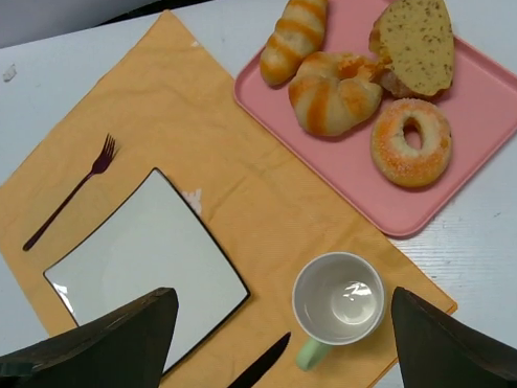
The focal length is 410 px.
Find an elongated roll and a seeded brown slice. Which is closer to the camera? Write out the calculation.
Elongated roll: pixel (294, 37), depth ≈ 48.6 cm
Seeded brown slice: pixel (414, 42), depth ≈ 43.8 cm
Comparison: 43.8 < 48.6
Closer to the camera: seeded brown slice
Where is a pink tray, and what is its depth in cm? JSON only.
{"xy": [490, 100], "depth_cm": 44.7}
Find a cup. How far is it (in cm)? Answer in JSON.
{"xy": [339, 298], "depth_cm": 44.9}
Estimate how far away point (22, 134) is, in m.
0.63
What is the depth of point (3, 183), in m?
0.62
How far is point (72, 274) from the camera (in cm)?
54.0
